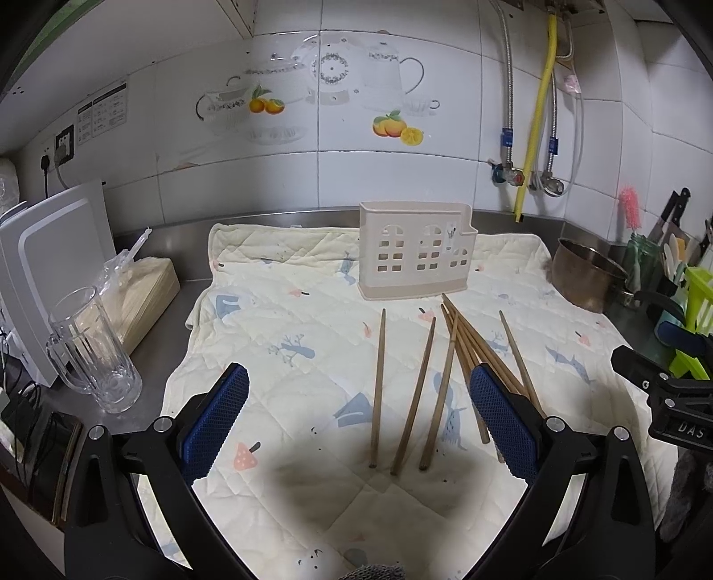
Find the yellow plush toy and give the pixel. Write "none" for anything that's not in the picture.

none

What's the depth of the upright beige utensil holder in this frame? Roughly is fine. Write "none" for anything that's not in the picture.

41 cm

Measure the straight-line distance from the surface at [499, 284] to the surface at [268, 458]. Roughly is fine.

48 cm

Find a quilted cream mat. Give the pixel, then the depth in cm. Write "none" for anything that's not in the picture.

[285, 339], 34 cm

